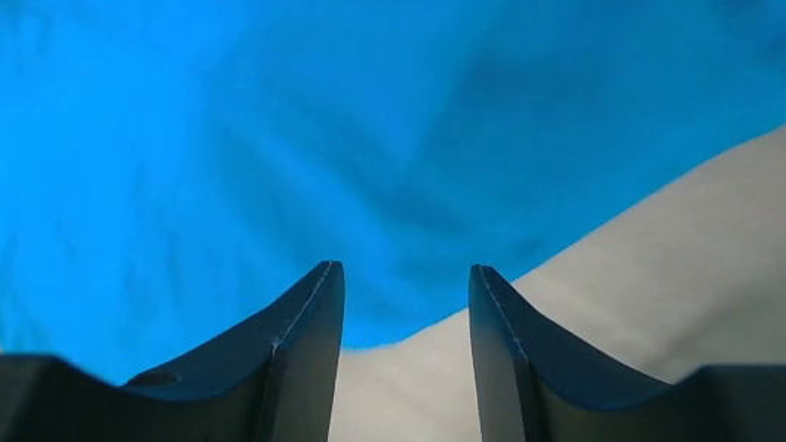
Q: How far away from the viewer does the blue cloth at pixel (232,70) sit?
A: 186 millimetres
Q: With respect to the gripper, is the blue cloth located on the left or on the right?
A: Left
